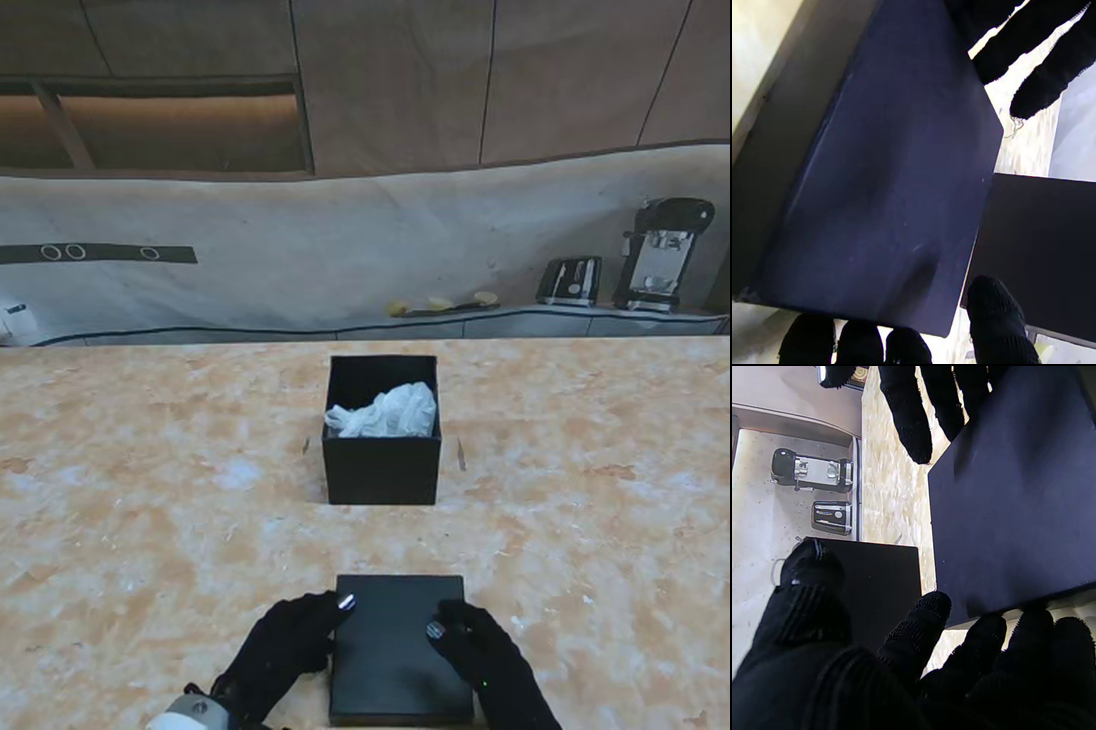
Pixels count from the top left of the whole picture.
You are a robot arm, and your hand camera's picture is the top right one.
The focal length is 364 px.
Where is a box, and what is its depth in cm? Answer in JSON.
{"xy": [1060, 254], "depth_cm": 33.5}
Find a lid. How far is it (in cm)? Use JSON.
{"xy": [881, 173], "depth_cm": 11.8}
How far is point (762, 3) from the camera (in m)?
0.127
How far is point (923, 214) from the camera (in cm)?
14.4
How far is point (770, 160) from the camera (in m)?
0.097
